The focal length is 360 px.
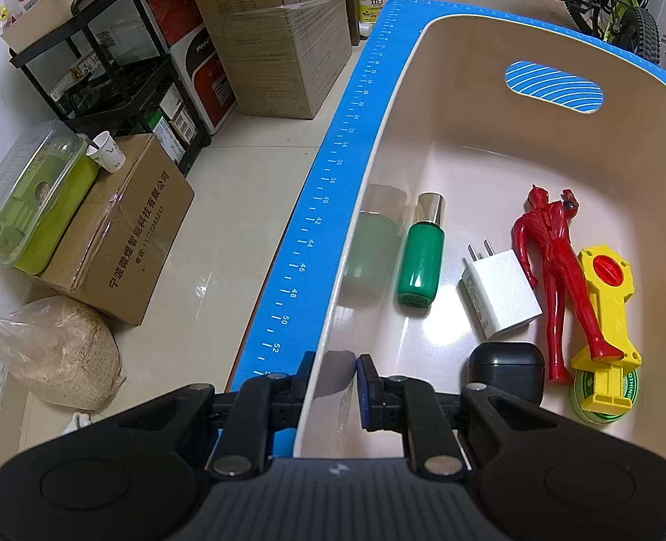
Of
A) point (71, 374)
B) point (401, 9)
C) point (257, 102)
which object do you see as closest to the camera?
point (401, 9)

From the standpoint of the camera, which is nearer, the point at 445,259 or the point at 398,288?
the point at 398,288

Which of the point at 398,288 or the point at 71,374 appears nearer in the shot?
the point at 398,288

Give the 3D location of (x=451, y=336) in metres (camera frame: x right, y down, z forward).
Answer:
(0.073, 0.040, 0.209)

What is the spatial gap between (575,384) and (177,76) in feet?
3.228

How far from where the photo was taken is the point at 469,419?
3.16 inches

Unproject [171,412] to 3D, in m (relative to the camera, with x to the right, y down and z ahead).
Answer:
(-0.039, 0.034, 0.075)

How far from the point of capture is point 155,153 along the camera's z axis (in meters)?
0.706

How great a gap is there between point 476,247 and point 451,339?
7.1 centimetres

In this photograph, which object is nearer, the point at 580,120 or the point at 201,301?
the point at 580,120

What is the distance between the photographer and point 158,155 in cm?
71.7

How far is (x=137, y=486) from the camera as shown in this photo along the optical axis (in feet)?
0.159

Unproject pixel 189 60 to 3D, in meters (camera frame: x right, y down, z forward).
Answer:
(-0.376, -0.547, 0.765)

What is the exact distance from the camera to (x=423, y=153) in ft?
0.797

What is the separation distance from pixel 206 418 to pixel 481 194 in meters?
0.245

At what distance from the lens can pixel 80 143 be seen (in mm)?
596

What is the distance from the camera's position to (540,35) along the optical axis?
176 millimetres

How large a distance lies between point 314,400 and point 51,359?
77.6cm

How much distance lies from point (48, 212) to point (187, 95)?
482 millimetres

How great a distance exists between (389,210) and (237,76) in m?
0.912

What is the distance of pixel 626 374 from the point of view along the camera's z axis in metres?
0.149

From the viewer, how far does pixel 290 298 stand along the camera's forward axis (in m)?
0.234

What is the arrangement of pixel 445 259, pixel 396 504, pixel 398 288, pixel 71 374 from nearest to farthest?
pixel 396 504 → pixel 398 288 → pixel 445 259 → pixel 71 374
